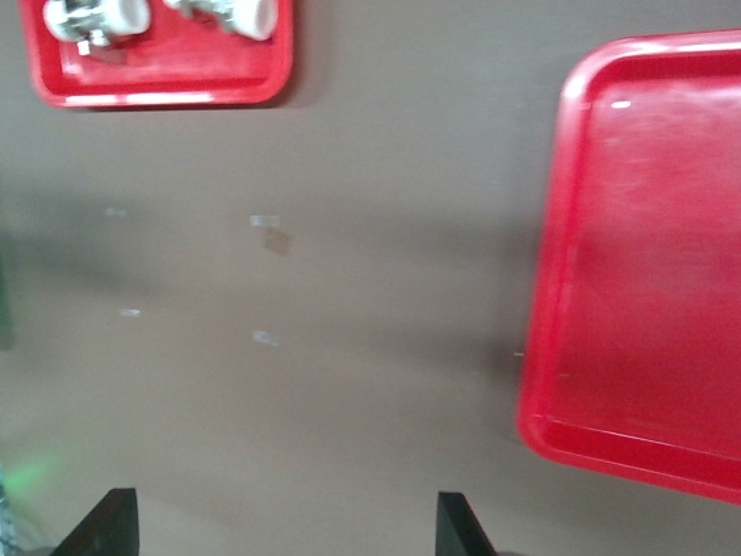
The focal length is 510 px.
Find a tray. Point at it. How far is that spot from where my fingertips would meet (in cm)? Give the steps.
Where the fingertips would meet: pixel (293, 502), depth ≈ 16.4 cm
Tray: pixel (639, 262), depth ≈ 39.7 cm
Ahead = object depth - fingertip depth = 39.7 - 16.4 = 23.3 cm
Right of the fingertips ≈ 25.7 cm
Down from the fingertips ≈ -10.3 cm
Straight-line distance = sqrt(ahead^2 + right^2 + down^2) = sqrt(23.3^2 + 25.7^2 + (-10.3)^2) = 36.2 cm
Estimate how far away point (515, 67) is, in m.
0.395
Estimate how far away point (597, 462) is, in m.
0.427
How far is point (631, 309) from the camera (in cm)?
40.9
